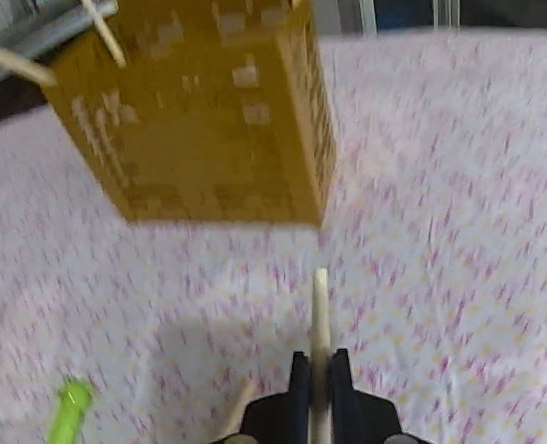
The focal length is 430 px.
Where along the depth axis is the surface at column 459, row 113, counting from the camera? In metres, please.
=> 0.303 metres, roughly.
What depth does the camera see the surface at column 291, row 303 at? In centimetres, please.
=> It's roughly 23.6 centimetres from the lens.
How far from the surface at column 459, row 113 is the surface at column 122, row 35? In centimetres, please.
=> Approximately 25.5 centimetres.
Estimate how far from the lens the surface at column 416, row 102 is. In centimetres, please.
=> The camera is 32.1 centimetres from the surface at column 416, row 102.
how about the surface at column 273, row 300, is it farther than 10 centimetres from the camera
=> Yes.
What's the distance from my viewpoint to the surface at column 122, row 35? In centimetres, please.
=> The surface at column 122, row 35 sits about 27.1 centimetres away.
